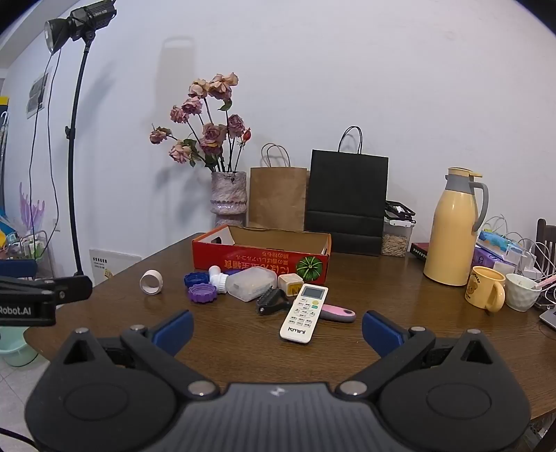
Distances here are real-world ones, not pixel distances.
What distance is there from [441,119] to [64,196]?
6.567ft

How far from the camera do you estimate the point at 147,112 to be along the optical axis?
3.089 feet

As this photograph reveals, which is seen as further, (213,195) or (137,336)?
(213,195)

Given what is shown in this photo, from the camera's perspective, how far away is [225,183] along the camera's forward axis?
83.7 centimetres

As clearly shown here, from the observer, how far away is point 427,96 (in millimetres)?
728

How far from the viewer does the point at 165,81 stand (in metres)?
0.89

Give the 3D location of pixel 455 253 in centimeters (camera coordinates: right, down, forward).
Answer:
(46.0, 0.4, 56.0)

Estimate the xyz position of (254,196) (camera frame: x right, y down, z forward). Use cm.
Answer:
(-8.6, -19.9, 91.7)

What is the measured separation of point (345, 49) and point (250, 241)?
0.82 m

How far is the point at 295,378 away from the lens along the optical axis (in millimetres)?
294

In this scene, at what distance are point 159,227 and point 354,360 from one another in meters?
1.03

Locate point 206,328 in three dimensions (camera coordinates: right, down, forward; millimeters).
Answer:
(-116, 122, 389)

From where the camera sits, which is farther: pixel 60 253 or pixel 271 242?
pixel 60 253

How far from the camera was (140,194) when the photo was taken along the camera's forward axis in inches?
41.61

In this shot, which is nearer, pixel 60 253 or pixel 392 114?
pixel 392 114

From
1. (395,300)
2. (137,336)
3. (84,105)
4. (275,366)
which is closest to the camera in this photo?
(137,336)

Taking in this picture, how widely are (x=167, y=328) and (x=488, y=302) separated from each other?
0.63 meters

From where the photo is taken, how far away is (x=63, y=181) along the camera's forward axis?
44.83 inches

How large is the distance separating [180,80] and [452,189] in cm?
110.1

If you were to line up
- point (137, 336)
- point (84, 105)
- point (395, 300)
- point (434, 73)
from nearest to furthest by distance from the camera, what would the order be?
point (137, 336)
point (395, 300)
point (434, 73)
point (84, 105)

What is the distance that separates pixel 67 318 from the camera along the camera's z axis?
13.61 inches

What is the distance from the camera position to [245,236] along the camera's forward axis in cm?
82.1

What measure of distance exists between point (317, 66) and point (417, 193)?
0.61 meters
